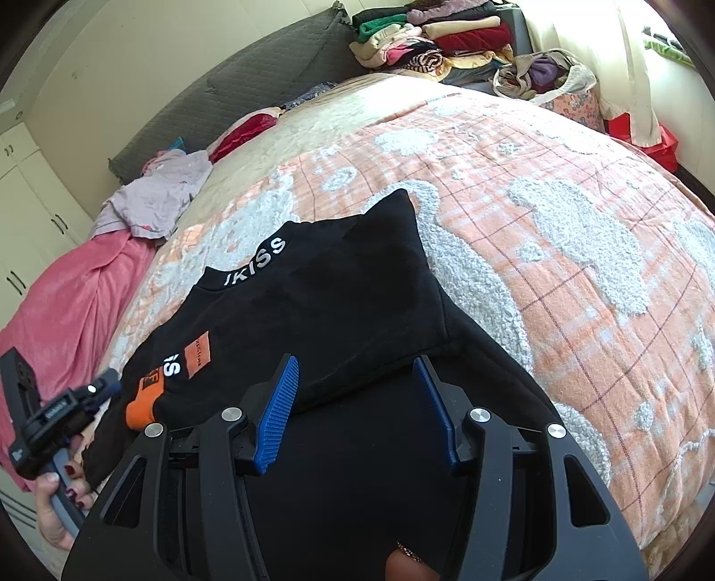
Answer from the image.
Operator: dist the grey headboard at (250, 84) to the bed at (559, 202)?
Robot: around 197.7 centimeters
Operator: Order the bed at (559, 202) and pixel (196, 166) by distance to the camera: which is closest?
Robot: the bed at (559, 202)
Operator: Give me the range from the camera to pixel (229, 149).
Robot: around 124.2 centimeters
Operator: Does pixel (285, 61) lie farther from the camera than pixel (150, 312)? Reply YES or NO.
Robot: YES
